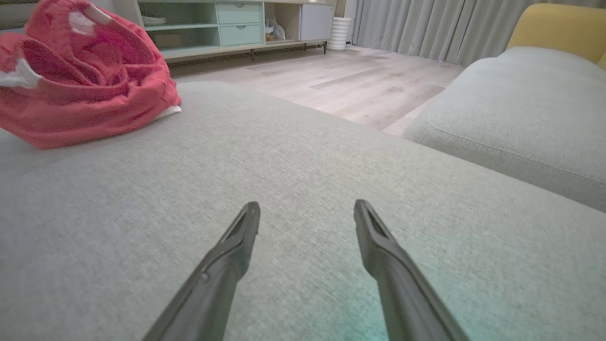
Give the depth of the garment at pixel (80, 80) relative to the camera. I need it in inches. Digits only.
8.3
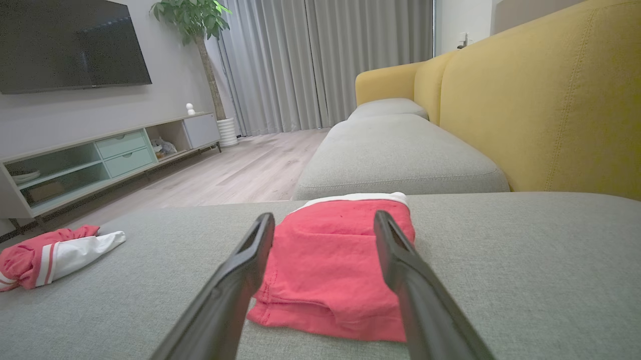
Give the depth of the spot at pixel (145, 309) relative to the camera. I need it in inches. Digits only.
10.6
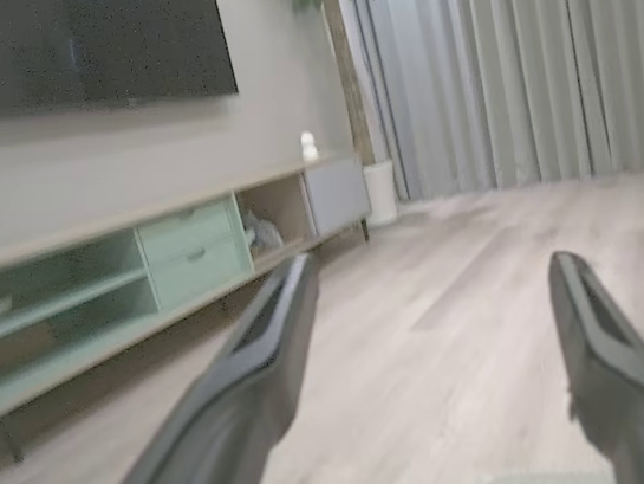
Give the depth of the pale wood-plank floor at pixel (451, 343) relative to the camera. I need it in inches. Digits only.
62.1
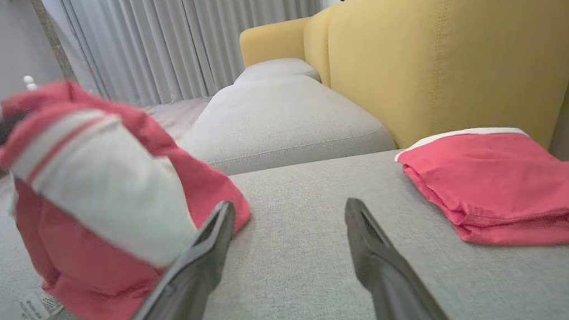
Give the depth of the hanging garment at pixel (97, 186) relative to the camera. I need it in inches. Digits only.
6.5
